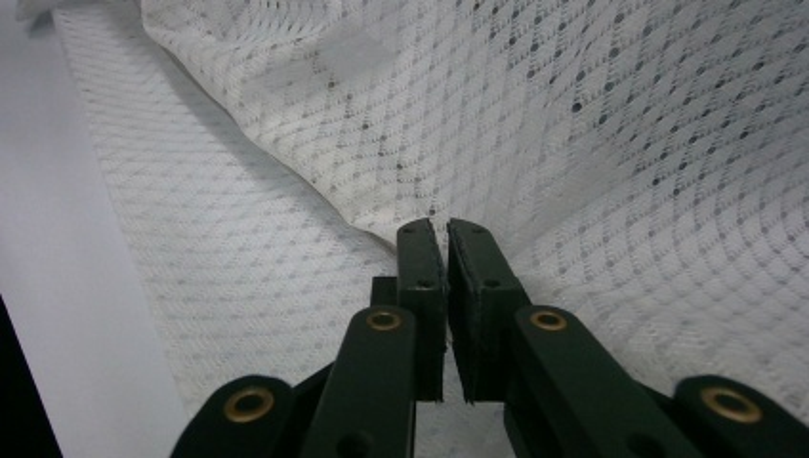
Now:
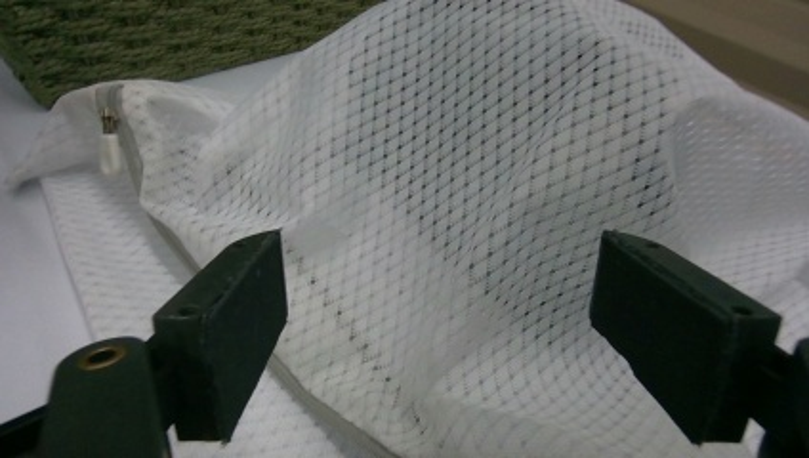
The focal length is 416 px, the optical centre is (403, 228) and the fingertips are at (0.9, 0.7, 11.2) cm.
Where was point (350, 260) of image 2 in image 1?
[396, 89]
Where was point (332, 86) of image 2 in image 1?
out of view
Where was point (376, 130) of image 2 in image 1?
out of view
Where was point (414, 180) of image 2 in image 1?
out of view
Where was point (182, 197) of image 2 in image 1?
[196, 22]
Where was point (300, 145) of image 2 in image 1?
out of view
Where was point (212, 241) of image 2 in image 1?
[228, 70]
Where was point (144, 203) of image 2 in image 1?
[148, 29]
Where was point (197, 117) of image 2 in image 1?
out of view
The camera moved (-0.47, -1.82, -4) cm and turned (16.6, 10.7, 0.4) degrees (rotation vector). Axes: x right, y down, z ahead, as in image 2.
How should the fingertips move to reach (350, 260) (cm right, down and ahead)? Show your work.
Match in image 1: (396, 89)
Lens distortion: small
Corrected for the turn = (396, 89) rotated by (-16.6, -10.7, -0.4) degrees = (318, 214)
Disparity in y = 214 - 260 = -46 px
Pixels from centre = 214 - 228 = -14 px
Depth = (focal length * move down - pixels from centre * move ahead) / disparity = (416 * (-1.82) - (-14) * (-4)) / (-46) = (-757.12 - 56) / (-46) = -813.12 / (-46) = 17.7 cm
Right of the camera = (x - centre x) * depth / focal length = (350 - 403) * 17.7 / 416 = -2.3 cm
Down from the camera = (y - centre y) * depth / focal length = (260 - 228) * 17.7 / 416 = 1.4 cm
Offset = (right, down, depth) - fingertips = (-2.3, 1.4, 17.7) - (0.9, 0.7, 11.2) = (-3.2, 0.7, 6.5) cm
Would closing now pinch that exact spot? no
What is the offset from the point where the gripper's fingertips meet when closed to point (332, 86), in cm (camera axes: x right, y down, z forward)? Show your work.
Match in image 1: out of view, so can't triangulate
Depth ≈ 18.1 cm
Right of the camera = (x - centre x) * depth / focal length = (332 - 403) * 18.1 / 416 = -3.1 cm
Down from the camera = (y - centre y) * depth / focal length = (86 - 228) * 18.1 / 416 = -6.2 cm
Offset = (right, down, depth) - fingertips = (-3.1, -6.2, 18.1) - (0.9, 0.7, 11.2) = (-4.0, -6.9, 6.9) cm
Would closing now pinch that exact spot? no
